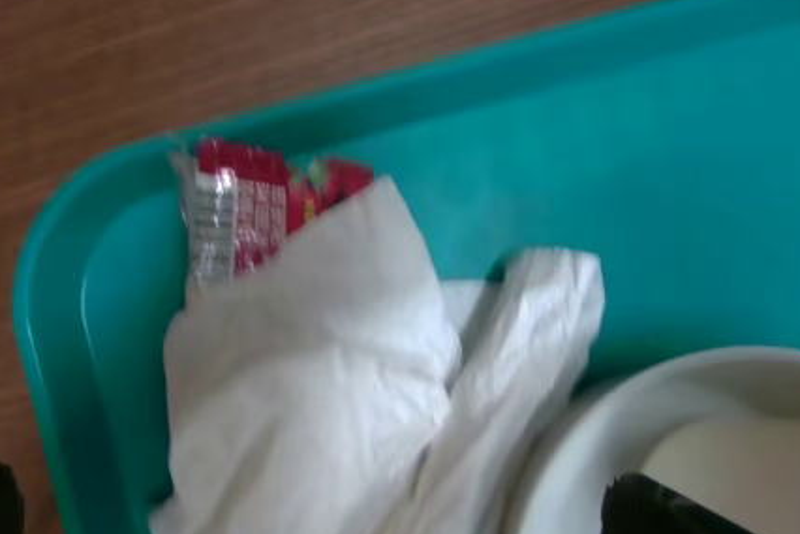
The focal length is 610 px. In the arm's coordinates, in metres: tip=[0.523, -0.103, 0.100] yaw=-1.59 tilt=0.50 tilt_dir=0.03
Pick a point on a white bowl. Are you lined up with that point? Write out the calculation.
White bowl: at (746, 380)
Spot straight below the gripper: (319, 424)
Gap right in the picture ≈ 0.109 m
Gap up in the picture ≈ 0.012 m
Picture right, in the arm's axes = (cos(yaw), sin(yaw)) = (cos(-1.59), sin(-1.59)) = (-0.019, -1.000)
Picture up, in the arm's axes = (-sin(yaw), cos(yaw)) = (1.000, -0.019)
Move = gap right × picture right + gap up × picture up = 0.109 × (-0.019, -1.000) + 0.012 × (1.000, -0.019) = (0.010, -0.109) m
Target = tip + move = (0.523, -0.103) + (0.010, -0.109) = (0.533, -0.212) m
Distance to move = √(0.010² + (-0.109)²) = 0.109 m
Lined up (within 0.02 m)? 0.109 ≥ 0.02, so no
